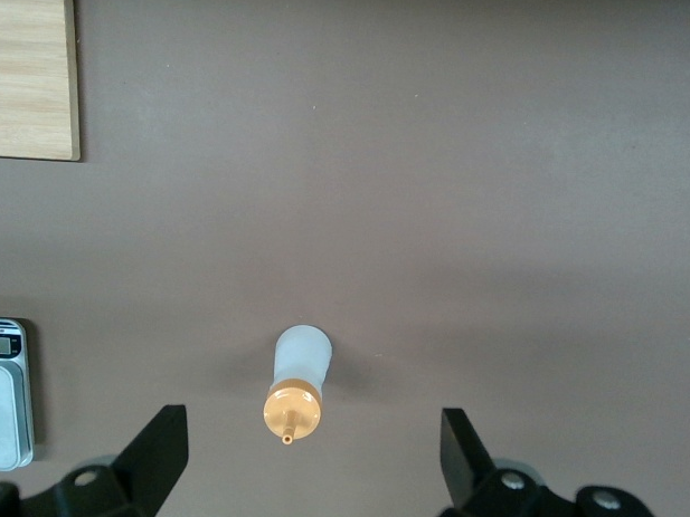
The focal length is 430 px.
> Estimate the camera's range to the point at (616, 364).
Approximately 54.6 centimetres
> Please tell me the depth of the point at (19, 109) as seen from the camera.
Approximately 49.6 centimetres
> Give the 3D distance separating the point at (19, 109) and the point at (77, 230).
Approximately 14.9 centimetres
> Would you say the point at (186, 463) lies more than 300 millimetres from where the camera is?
No
